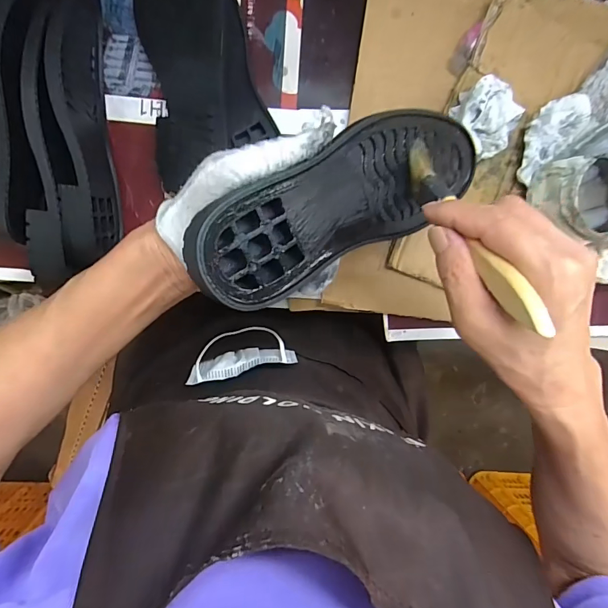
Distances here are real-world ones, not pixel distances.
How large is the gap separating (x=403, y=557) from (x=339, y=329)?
27.5cm

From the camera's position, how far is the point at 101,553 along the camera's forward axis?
158 millimetres

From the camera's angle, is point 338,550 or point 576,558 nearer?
point 338,550

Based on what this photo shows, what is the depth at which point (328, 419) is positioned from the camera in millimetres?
226

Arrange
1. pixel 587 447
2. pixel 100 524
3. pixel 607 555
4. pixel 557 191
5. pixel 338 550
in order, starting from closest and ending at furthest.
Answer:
1. pixel 338 550
2. pixel 100 524
3. pixel 587 447
4. pixel 607 555
5. pixel 557 191

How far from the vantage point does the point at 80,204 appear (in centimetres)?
31.0

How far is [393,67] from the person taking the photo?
0.359 m

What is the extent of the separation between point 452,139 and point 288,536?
0.266m

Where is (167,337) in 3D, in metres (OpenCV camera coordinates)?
(-0.139, 0.034, 0.414)

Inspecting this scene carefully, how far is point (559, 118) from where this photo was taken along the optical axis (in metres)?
0.365

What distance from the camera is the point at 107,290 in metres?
0.252

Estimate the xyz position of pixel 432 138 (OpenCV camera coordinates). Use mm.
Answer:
(86, -111, 274)

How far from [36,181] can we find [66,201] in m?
0.023

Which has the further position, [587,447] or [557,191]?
[557,191]

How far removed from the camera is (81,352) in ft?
0.846

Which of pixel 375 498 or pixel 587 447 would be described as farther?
pixel 587 447

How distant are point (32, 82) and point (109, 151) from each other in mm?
78

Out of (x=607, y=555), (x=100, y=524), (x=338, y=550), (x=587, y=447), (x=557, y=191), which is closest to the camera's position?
(x=338, y=550)

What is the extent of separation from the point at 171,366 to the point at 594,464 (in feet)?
1.108

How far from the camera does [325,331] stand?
1.381 ft

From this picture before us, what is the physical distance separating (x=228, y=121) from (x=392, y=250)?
0.180 meters

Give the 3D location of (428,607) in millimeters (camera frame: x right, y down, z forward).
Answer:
(51, 124, 166)

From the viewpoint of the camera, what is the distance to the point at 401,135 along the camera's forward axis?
26.2 cm
